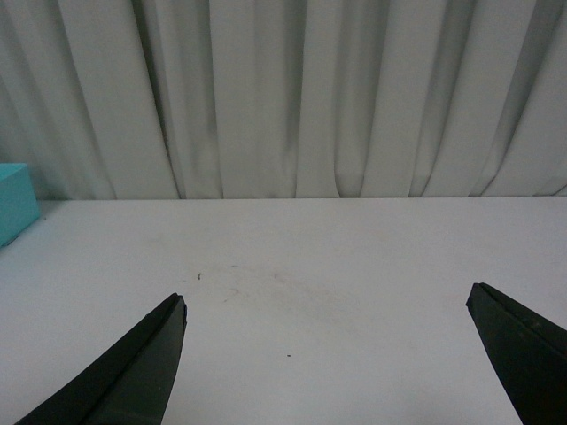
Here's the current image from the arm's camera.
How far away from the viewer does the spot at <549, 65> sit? 20.7 inches
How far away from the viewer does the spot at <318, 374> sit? 14.6 inches
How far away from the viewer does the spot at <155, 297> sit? 18.6 inches
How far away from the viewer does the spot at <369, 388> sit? 14.0 inches
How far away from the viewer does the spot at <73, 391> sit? 2.6 inches
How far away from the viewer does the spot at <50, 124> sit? 23.1 inches
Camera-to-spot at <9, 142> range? 23.4 inches
